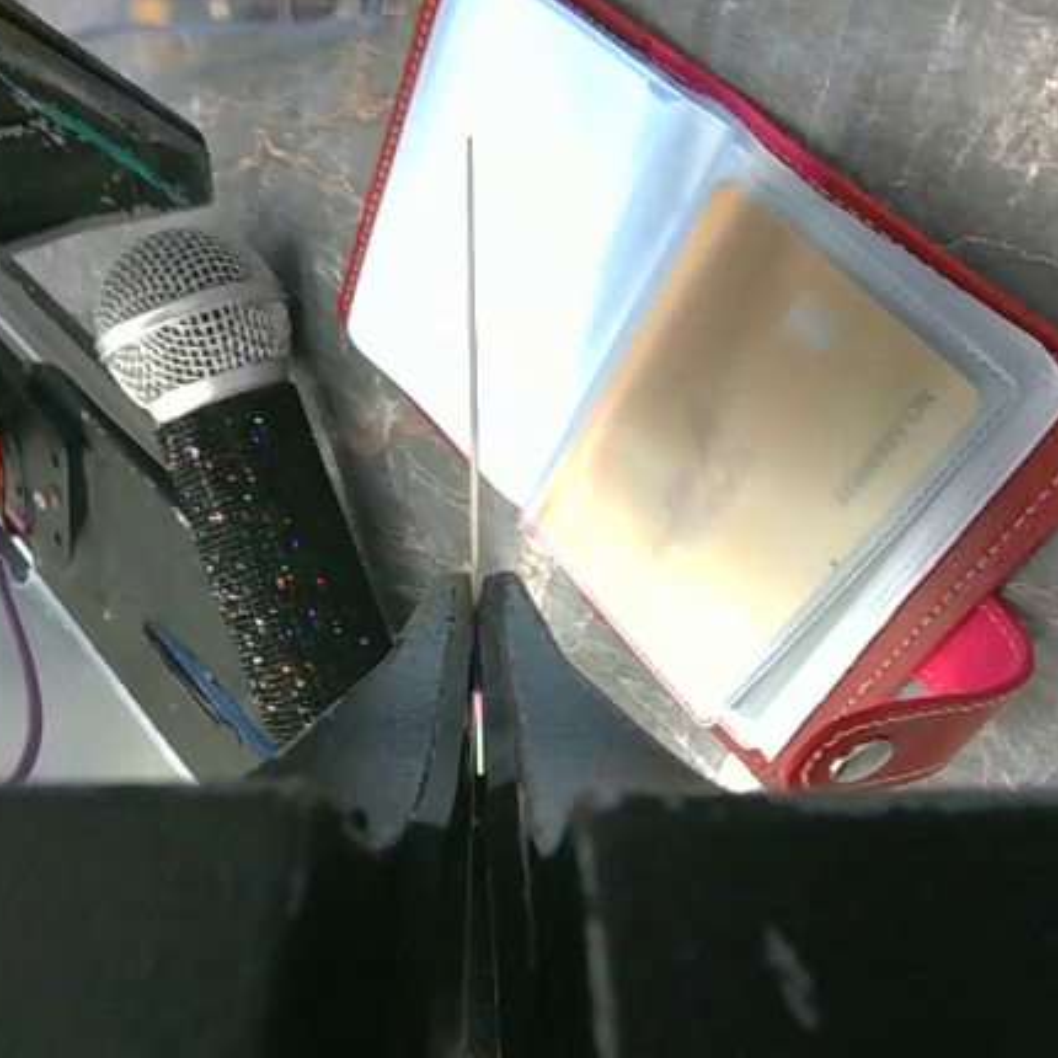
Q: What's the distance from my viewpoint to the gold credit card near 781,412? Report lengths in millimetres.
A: approximately 177 mm
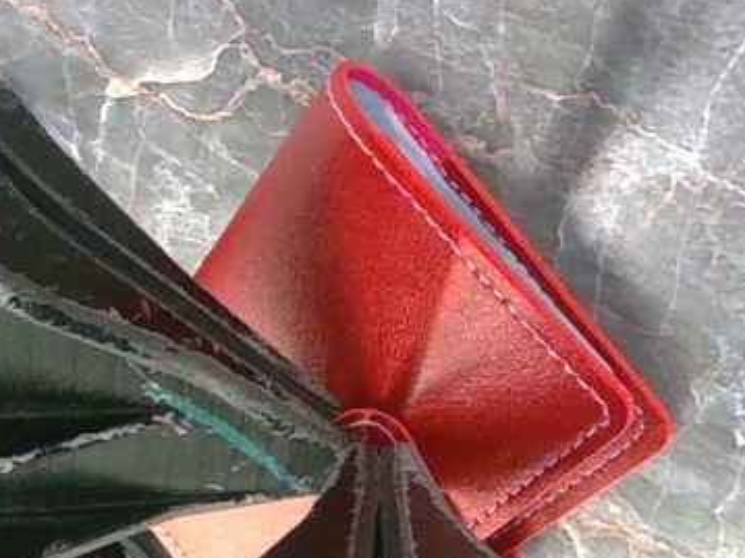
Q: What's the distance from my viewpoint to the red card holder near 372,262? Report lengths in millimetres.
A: approximately 147 mm
